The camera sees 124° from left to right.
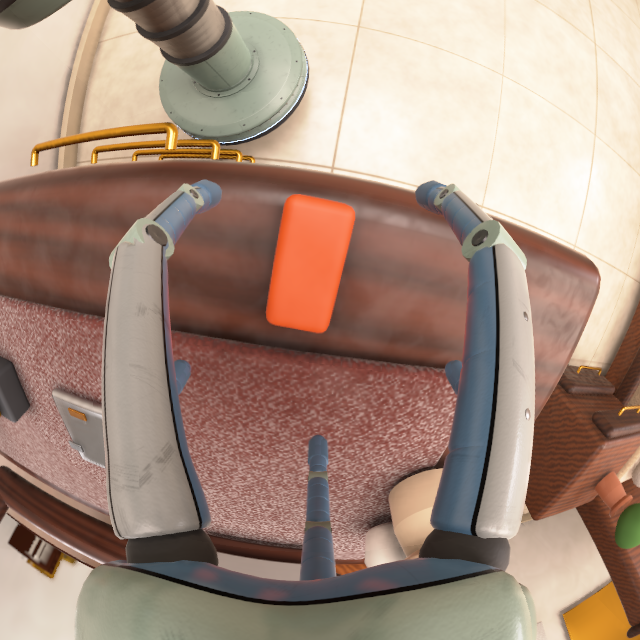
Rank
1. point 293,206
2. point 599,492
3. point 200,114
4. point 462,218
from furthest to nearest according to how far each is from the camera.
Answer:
point 599,492, point 200,114, point 293,206, point 462,218

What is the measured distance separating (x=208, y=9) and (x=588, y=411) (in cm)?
186.4

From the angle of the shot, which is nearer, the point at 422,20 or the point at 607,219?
the point at 422,20

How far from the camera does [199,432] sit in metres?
0.286

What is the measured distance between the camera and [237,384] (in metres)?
0.256

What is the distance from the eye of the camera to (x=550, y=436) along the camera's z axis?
106.3 cm

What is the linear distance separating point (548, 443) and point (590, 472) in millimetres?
285

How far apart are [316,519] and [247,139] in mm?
903

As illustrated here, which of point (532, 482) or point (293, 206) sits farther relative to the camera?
point (532, 482)

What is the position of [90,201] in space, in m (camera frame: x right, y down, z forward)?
(-0.214, -0.110, 0.202)

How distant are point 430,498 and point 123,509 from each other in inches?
12.99

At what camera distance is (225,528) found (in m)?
0.393

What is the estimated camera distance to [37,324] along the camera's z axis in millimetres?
232

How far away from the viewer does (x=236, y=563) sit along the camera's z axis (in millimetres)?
349

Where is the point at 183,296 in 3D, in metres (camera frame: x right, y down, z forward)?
(-0.121, -0.021, 0.244)

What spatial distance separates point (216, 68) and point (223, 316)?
612mm

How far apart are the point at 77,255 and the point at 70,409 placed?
0.189 m

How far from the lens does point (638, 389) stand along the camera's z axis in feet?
3.410

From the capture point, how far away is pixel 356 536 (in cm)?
39.7

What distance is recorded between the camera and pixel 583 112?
28.95 inches

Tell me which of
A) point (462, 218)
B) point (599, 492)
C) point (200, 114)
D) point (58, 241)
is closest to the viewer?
point (462, 218)

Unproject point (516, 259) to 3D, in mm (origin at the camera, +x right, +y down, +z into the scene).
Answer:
(47, -15, 59)

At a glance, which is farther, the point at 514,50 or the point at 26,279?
the point at 514,50
